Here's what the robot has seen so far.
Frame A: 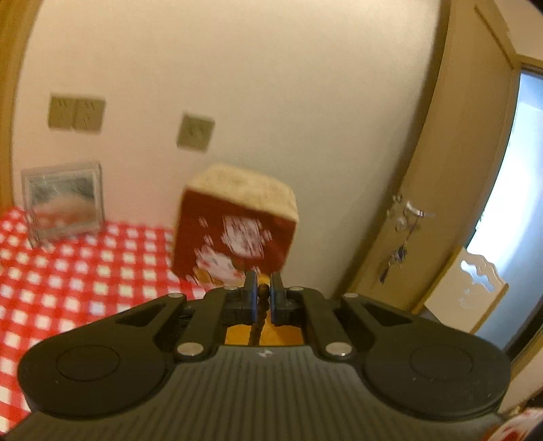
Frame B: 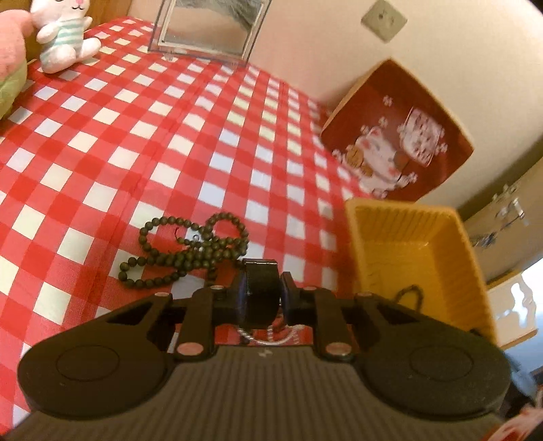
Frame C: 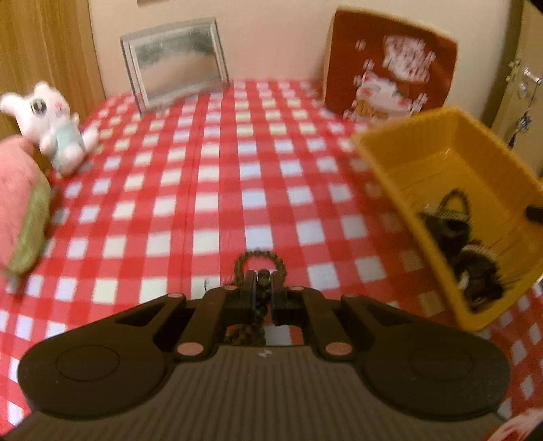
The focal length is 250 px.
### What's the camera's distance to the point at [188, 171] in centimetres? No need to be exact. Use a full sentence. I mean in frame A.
The range from the camera to the point at [188, 171] is 63 cm.

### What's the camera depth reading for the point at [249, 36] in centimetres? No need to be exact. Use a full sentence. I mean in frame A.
The point at [249, 36] lies at roughly 51 cm from the camera.

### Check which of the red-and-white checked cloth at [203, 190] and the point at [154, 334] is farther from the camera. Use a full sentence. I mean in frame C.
Checking the red-and-white checked cloth at [203, 190] against the point at [154, 334], the farther from the camera turns out to be the red-and-white checked cloth at [203, 190].

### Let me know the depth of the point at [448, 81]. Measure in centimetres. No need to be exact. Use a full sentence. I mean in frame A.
The camera is separated from the point at [448, 81] by 58 cm.

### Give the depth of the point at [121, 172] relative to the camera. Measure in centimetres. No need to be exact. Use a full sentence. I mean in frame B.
The distance between the lens and the point at [121, 172] is 22 cm.

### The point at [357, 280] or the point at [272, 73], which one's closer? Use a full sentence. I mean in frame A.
The nearer to the camera, of the point at [272, 73] and the point at [357, 280], is the point at [272, 73].

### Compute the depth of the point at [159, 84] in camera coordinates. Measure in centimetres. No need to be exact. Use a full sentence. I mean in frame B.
The distance from the camera to the point at [159, 84] is 32 cm.

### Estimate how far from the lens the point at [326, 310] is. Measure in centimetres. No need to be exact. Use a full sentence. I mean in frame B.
Judging by eye, the point at [326, 310] is 8 cm from the camera.

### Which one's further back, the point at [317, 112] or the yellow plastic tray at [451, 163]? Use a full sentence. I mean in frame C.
Of the point at [317, 112] and the yellow plastic tray at [451, 163], the one sitting further away is the point at [317, 112].

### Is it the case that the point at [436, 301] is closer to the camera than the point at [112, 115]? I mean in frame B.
no

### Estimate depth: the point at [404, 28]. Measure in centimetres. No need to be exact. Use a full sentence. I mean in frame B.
Judging by eye, the point at [404, 28] is 39 cm from the camera.

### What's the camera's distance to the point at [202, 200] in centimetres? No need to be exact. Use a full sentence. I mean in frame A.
Seen from the camera, the point at [202, 200] lies at a depth of 45 cm.

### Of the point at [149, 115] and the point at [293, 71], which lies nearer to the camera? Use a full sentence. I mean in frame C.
Between the point at [149, 115] and the point at [293, 71], the one more in the foreground is the point at [149, 115].

